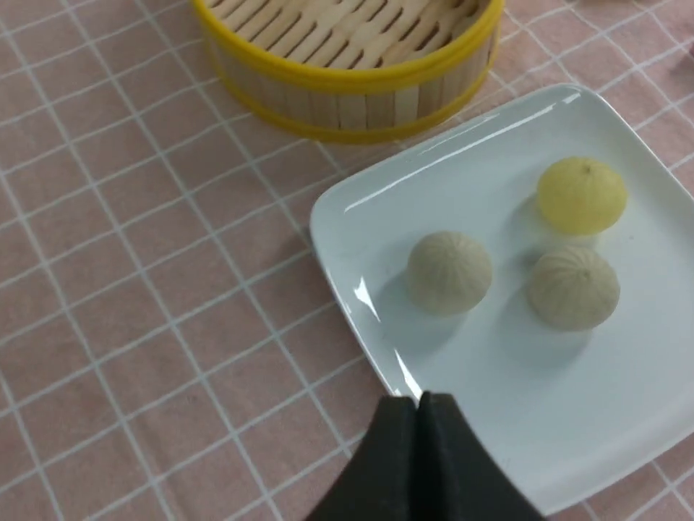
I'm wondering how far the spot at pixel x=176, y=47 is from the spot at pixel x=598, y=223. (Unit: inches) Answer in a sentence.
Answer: The actual distance between the spot at pixel x=598, y=223 and the spot at pixel x=176, y=47 is close to 13.0in.
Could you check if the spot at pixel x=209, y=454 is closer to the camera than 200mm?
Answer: No.
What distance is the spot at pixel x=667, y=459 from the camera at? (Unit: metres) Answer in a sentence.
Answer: The spot at pixel x=667, y=459 lies at roughly 0.354m from the camera.
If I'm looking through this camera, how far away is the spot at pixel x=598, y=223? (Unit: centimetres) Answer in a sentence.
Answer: The z-distance from the camera to the spot at pixel x=598, y=223 is 38.3cm.
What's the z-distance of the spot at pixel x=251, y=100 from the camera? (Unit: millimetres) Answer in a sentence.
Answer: In camera coordinates, the spot at pixel x=251, y=100 has a depth of 454mm.
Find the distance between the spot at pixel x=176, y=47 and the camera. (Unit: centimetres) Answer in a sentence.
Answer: The camera is separated from the spot at pixel x=176, y=47 by 49.9cm.
